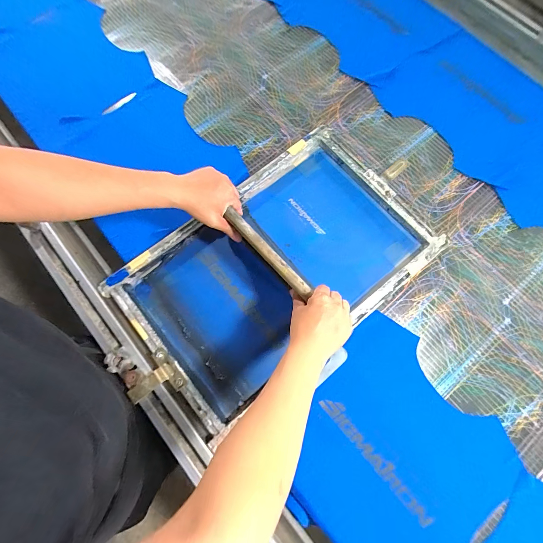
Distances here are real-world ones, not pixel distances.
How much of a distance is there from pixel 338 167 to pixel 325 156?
0.042 m

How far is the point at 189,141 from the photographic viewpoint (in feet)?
2.344

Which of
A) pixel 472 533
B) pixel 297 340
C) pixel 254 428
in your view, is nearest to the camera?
pixel 254 428

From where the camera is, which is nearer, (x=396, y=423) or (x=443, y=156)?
(x=396, y=423)

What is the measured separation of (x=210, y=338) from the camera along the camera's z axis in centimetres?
59.1

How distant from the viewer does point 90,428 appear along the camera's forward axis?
1.091 ft

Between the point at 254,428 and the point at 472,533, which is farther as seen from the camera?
the point at 472,533

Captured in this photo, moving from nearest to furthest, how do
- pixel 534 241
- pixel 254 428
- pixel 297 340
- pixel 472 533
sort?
pixel 254 428 → pixel 297 340 → pixel 472 533 → pixel 534 241

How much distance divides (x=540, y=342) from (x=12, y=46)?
149.3 cm

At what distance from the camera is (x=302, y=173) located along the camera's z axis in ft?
2.283

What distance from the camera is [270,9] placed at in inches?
31.46

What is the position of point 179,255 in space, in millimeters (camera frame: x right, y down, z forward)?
(-200, -35, 629)

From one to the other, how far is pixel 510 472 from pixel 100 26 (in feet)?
4.631

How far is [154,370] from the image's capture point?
53.9 cm

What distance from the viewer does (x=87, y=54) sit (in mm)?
793

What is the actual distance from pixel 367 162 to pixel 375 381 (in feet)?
1.666

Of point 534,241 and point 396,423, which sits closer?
point 396,423

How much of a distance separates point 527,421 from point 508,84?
0.855 metres

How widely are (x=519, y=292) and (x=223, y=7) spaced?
1.067 m

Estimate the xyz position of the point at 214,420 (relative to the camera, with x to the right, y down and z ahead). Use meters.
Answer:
(-0.104, 0.273, 0.528)

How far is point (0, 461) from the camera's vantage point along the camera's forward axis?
0.199 meters

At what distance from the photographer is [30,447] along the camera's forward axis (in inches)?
9.11

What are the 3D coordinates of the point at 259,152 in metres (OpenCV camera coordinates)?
(-0.029, -0.293, 0.711)
